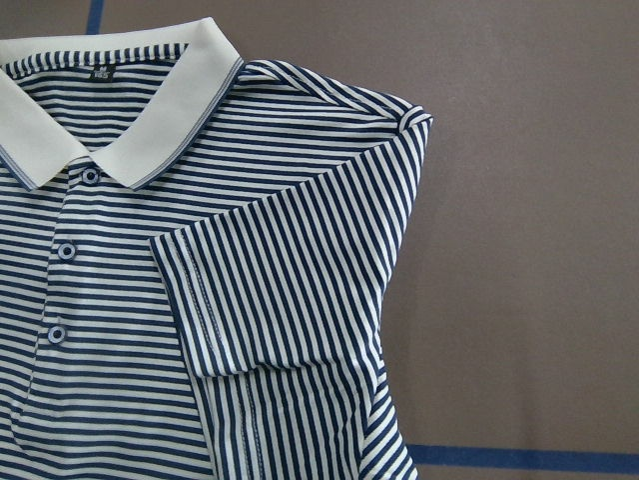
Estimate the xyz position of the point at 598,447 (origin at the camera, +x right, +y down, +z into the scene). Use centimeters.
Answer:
(14.4, 10.8, 23.8)

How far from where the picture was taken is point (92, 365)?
0.883 ft

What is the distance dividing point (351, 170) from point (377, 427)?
14.4 centimetres

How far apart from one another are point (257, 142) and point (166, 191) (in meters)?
0.065

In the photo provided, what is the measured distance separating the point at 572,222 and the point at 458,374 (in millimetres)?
109

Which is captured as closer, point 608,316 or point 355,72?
point 608,316

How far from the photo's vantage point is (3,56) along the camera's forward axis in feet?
1.023

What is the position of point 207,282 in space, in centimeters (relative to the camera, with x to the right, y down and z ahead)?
(-6.8, 2.6, 27.5)

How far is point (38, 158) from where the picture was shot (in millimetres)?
296

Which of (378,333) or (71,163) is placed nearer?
(378,333)

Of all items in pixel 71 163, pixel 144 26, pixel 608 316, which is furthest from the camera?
pixel 144 26

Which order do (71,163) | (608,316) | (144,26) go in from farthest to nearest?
(144,26), (71,163), (608,316)

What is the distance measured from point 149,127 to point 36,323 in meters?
0.138

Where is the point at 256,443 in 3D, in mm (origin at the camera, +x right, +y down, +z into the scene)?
(-35, 110, 247)

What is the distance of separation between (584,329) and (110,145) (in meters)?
0.304

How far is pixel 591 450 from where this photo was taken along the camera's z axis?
0.781 ft

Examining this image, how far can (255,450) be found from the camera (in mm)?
246

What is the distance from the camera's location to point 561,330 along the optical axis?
0.252m

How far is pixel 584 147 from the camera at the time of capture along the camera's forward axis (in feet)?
0.898

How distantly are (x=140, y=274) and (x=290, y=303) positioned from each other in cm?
9.4

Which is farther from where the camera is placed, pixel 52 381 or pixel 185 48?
pixel 185 48

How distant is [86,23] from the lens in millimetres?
329

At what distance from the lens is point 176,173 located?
0.292 meters
